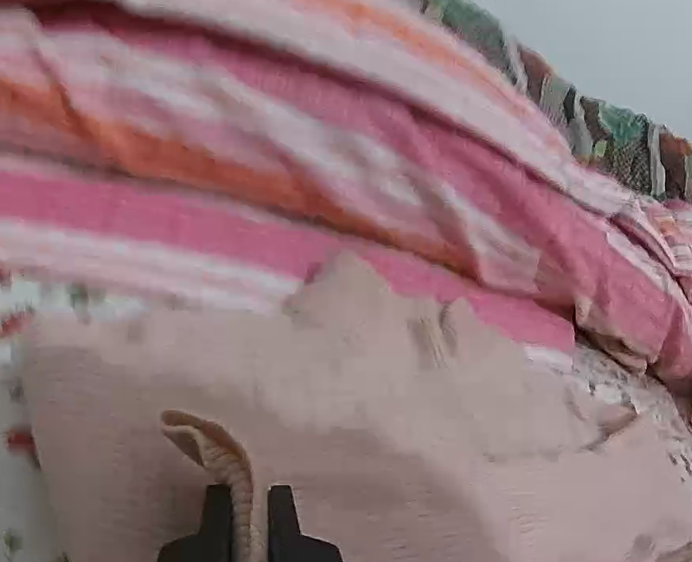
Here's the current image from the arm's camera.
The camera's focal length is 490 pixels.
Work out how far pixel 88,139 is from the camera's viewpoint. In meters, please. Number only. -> 0.276
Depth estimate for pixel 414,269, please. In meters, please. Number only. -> 0.391
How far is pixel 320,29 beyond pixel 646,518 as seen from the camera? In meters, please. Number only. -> 0.056
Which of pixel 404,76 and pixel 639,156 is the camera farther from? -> pixel 639,156
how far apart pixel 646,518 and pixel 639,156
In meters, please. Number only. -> 0.520
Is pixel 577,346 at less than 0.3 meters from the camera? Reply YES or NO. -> NO
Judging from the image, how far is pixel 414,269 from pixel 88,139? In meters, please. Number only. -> 0.258
